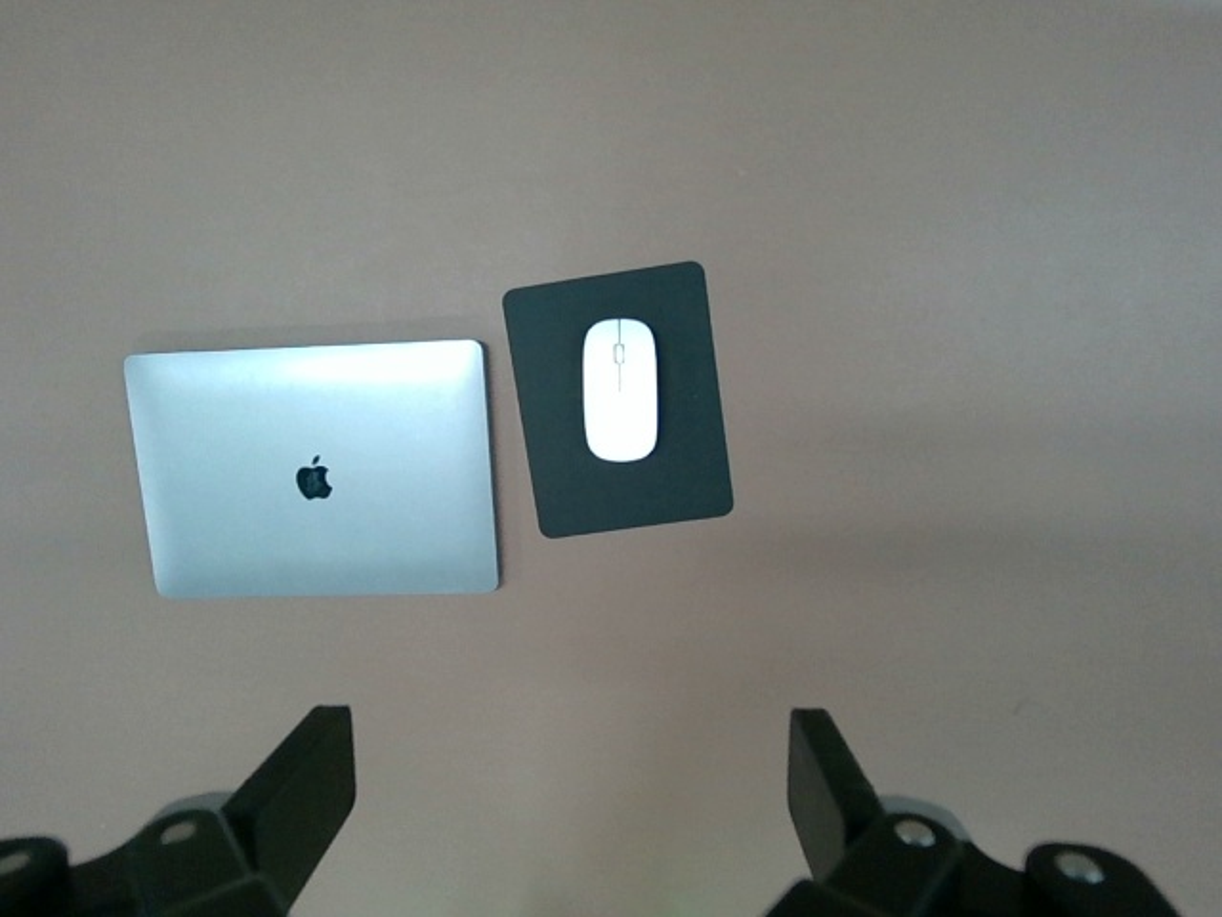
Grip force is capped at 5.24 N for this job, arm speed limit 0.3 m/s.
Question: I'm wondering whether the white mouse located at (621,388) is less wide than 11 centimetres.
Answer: yes

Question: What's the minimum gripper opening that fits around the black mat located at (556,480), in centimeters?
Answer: 16.3 centimetres

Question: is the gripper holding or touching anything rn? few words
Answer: Nothing, it's empty

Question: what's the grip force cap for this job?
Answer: 5.24 N

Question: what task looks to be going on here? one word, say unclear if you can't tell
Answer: Unclear

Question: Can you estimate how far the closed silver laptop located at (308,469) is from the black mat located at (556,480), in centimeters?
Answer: 20.9 centimetres

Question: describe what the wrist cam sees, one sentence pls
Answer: A closed silver laptop sits next to a white mouse on a black mat, on a plain brownish-grey surface, with two dark gripper fingers at the bottom of the frame.

